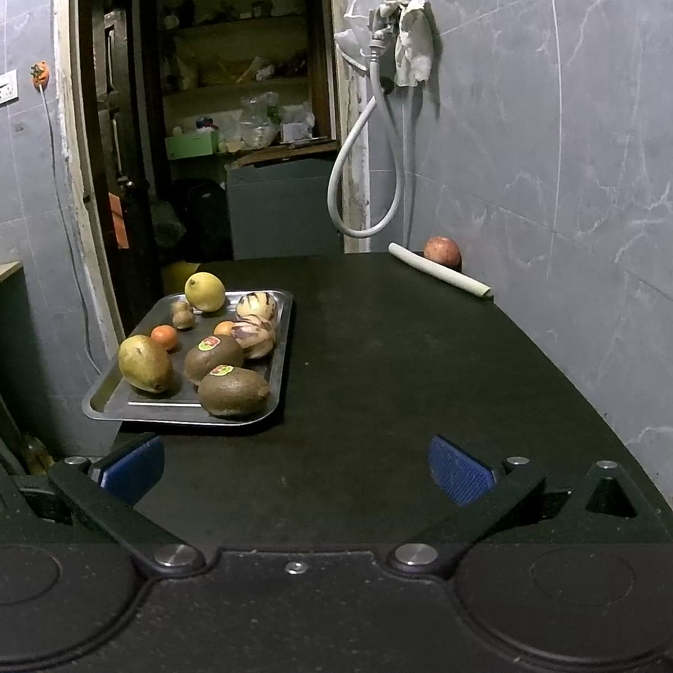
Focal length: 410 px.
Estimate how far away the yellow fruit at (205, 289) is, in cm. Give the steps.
True size ≈ 5.5 cm
Endpoints: (205, 272), (205, 312)
Size in the image = 312 - 272 = 40 px
Depth = focal length × true size / size in the image = 410 × 5.5 / 40 = 56.4 cm
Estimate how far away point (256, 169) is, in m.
1.301
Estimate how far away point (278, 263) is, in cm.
76.1
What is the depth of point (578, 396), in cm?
36.4
